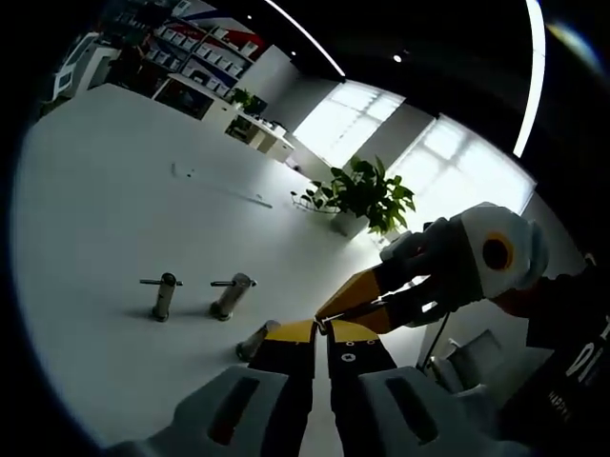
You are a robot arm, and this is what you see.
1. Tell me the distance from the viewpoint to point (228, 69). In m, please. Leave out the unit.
3.15
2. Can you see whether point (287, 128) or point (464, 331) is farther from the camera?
point (287, 128)
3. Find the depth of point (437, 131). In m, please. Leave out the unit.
2.33
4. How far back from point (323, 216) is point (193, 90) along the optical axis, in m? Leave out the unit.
1.99
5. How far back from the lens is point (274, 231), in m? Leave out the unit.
0.46
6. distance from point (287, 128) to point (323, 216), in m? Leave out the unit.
4.19
